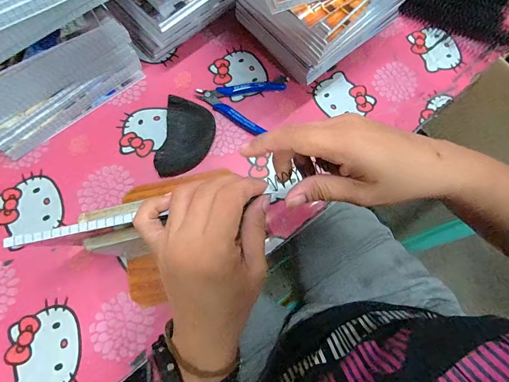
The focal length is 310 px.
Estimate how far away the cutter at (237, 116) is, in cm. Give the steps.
Opposite edges: (195, 92), (286, 80)
Physical size parallel to the image plane ≈ 12.5 cm
Apparent size = √((286 - 195)² + (92 - 80)²) = 92 px
Distance = focal length · physical size / apparent size = 310 · 12.5 / 92 = 42.1 cm
